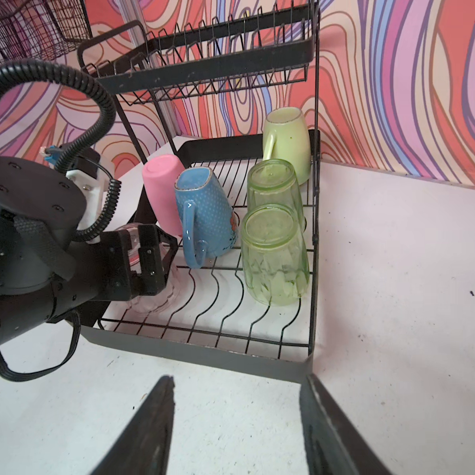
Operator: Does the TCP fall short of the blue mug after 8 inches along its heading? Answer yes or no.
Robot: yes
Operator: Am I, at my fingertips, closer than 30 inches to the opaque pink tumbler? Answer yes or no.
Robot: yes
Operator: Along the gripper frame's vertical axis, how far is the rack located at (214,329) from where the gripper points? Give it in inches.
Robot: It's 5.9 inches down.
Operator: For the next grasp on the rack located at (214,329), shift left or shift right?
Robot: It's left for the rack located at (214,329).
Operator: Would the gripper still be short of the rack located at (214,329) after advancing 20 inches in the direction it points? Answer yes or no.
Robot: no
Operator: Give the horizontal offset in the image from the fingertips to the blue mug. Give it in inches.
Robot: Estimate: 1.1 inches left.
